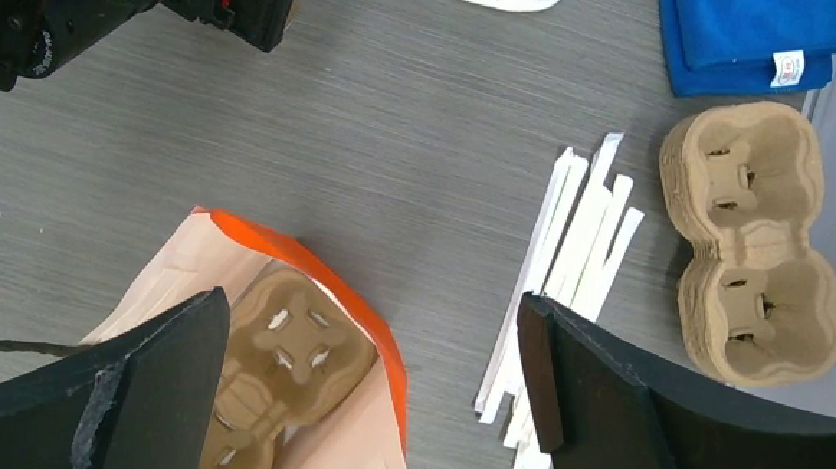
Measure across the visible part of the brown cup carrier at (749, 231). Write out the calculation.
Physical span ≈ 21.0 cm
Edge pixels: (733, 107), (769, 385)
Apparent span = √((769 − 733)² + (385 − 107)²) = 280 px
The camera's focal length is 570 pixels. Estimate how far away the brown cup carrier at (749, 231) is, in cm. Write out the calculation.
Depth = focal length × physical span ÷ apparent span = 570 × 21.0 ÷ 280 = 42.8 cm
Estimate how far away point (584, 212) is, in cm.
47.9
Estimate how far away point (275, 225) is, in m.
0.468
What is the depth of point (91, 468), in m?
0.082
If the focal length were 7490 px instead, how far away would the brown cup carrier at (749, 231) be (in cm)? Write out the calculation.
Depth = focal length × physical span ÷ apparent span = 7490 × 21.0 ÷ 280 = 561.8 cm
